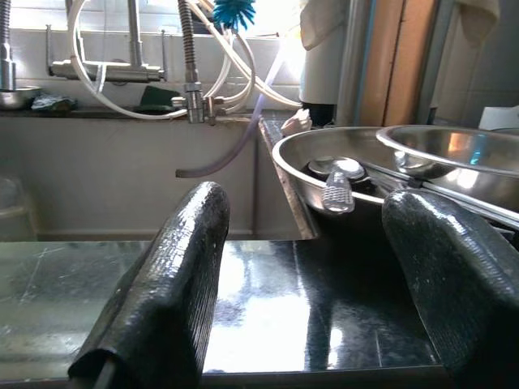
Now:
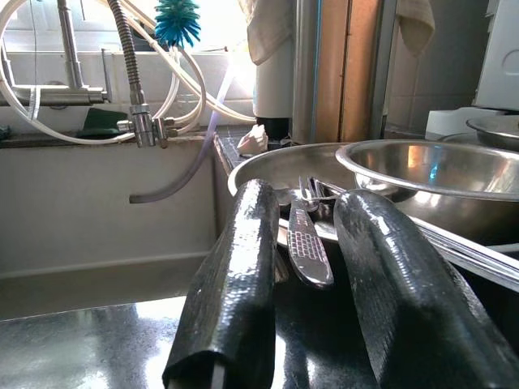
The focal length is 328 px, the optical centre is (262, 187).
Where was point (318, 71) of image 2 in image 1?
[367, 58]
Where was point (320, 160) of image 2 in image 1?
[363, 142]
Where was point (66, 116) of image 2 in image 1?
[126, 92]
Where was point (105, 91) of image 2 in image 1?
[161, 70]
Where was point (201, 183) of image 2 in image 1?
[243, 163]
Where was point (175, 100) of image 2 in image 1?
[225, 82]
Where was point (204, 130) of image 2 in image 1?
[250, 113]
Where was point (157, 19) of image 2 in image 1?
[216, 1]
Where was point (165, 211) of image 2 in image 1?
hidden
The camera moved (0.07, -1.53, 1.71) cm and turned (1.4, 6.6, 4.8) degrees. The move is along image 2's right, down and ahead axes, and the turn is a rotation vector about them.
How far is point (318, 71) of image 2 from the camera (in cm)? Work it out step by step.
Same point in image 1: (367, 58)
Lens distortion: small
Without the rotation = (367, 58) rotated by (-1.4, -6.6, -4.8) degrees = (316, 64)
Disparity in y = 64 - 71 = -7 px, too small to triangulate
Depth by eye ≈ 36.9 cm
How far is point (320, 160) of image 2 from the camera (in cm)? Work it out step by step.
Same point in image 1: (363, 142)
Lens distortion: small
Without the rotation = (363, 142) rotated by (-1.4, -6.6, -4.8) degrees = (319, 145)
Disparity in y = 145 - 160 = -15 px
Pixels from centre = 145 - 187 = -42 px
Depth = (focal length * move down - pixels from centre * move ahead) / disparity = (328 * (-1.53) - (-42) * 1.71) / (-15) = (-501.84 - (-71.82)) / (-15) = -430.02 / (-15) = 28.7 cm
